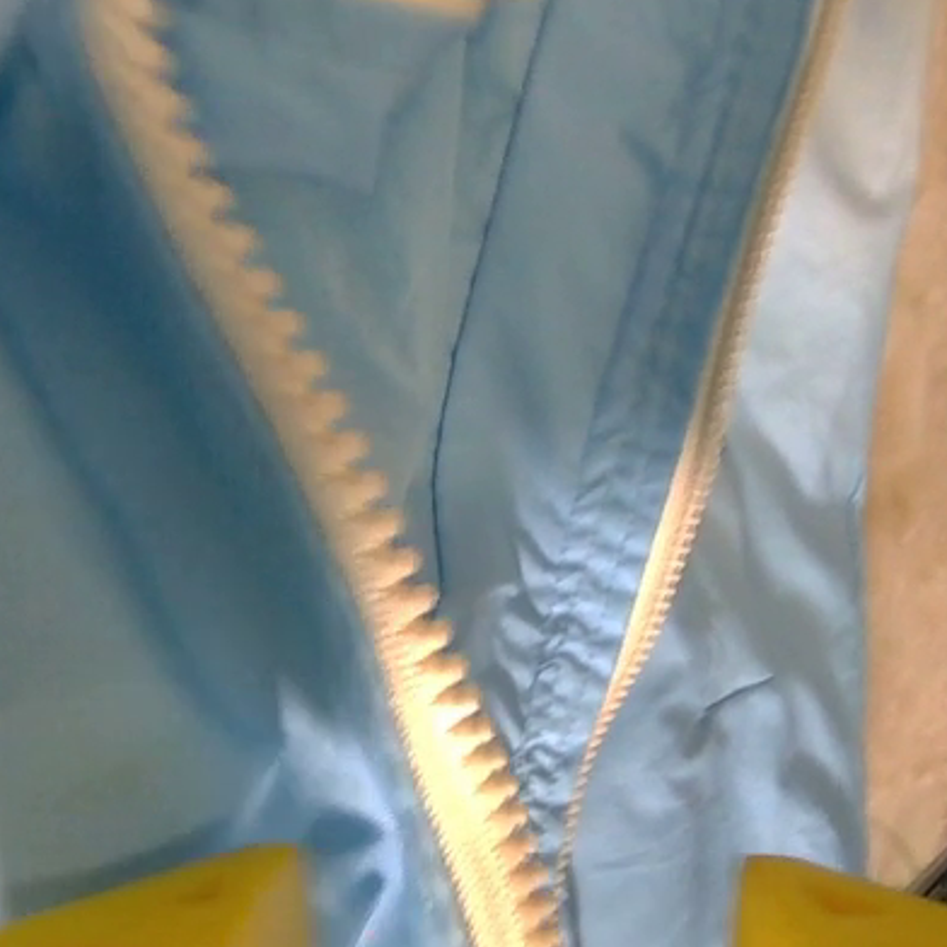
<question>What forward advance puts the fingertips level with the zipper seen at x=718, y=375? (in cm)</question>
<answer>13.3 centimeters</answer>
<question>Could you tell me the side and height adjustment to line the gripper up with the zipper seen at x=718, y=375? (in cm)</question>
<answer>right 4.3 centimeters, up 1.6 centimeters</answer>
